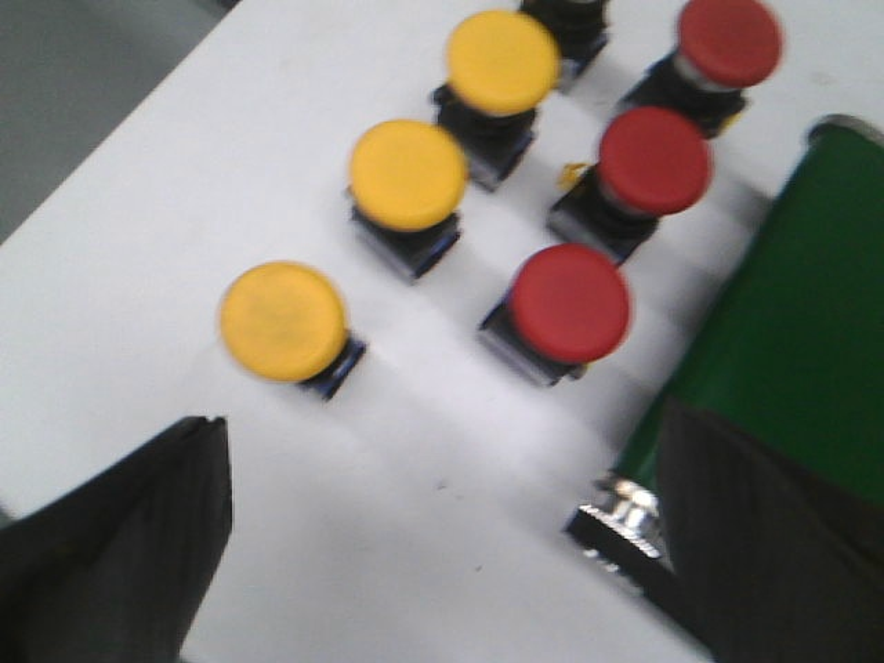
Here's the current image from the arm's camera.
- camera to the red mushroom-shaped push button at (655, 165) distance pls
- 0.223 m
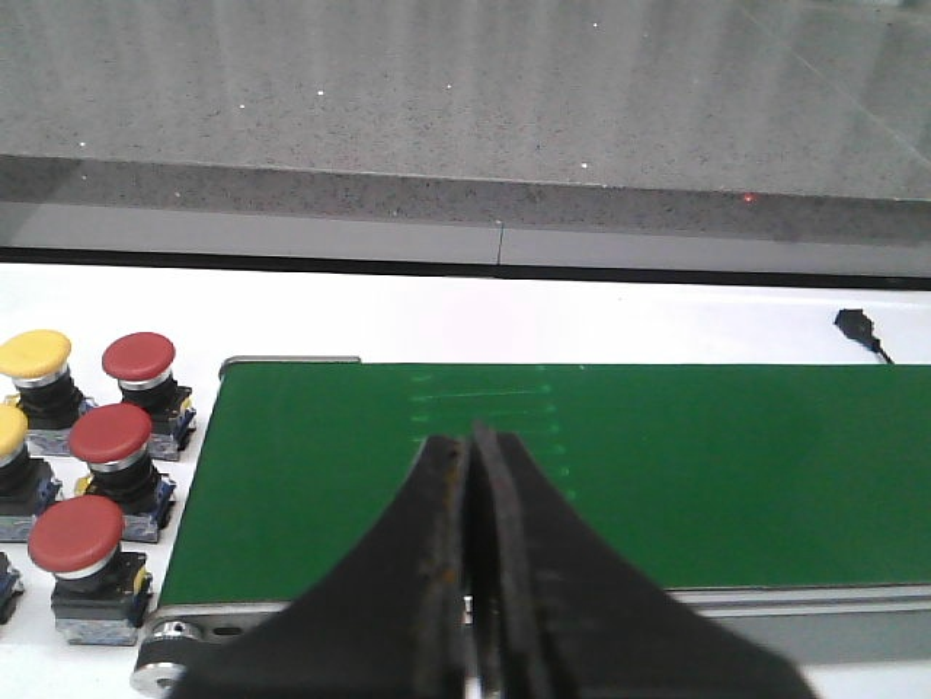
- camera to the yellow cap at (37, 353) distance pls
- 0.400 m
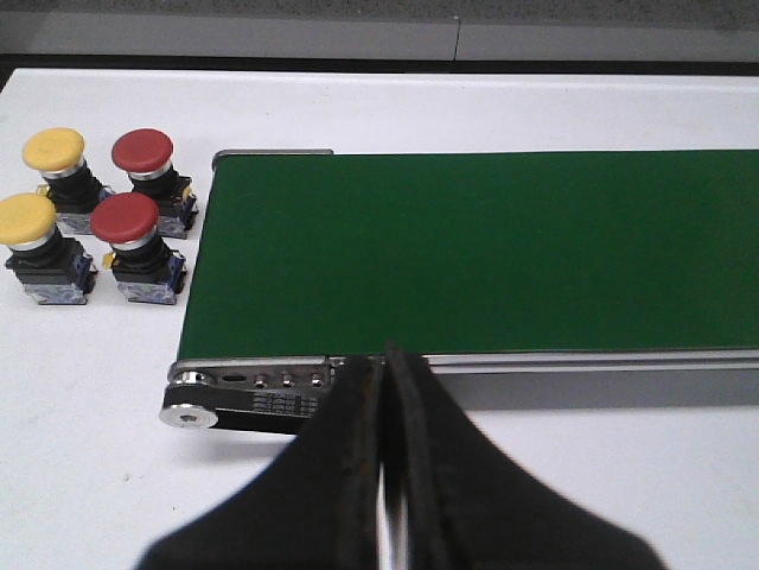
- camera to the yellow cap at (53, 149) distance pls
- 0.379 m
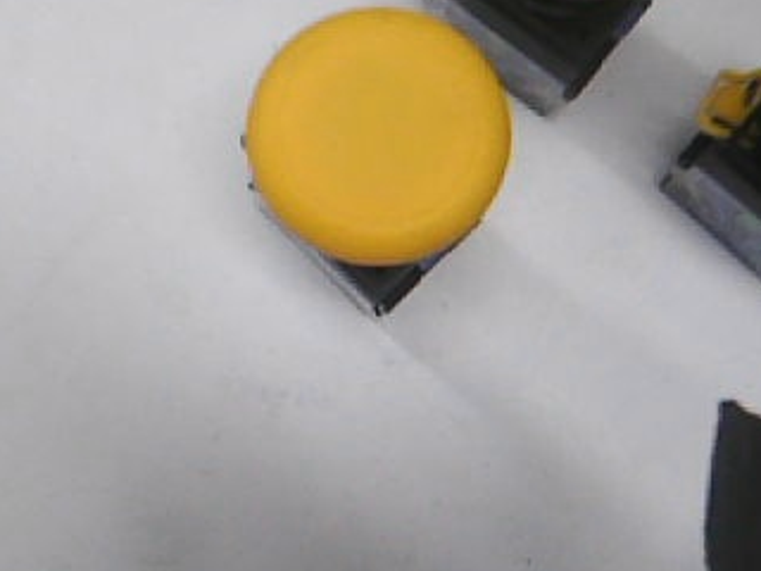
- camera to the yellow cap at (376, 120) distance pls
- 0.166 m
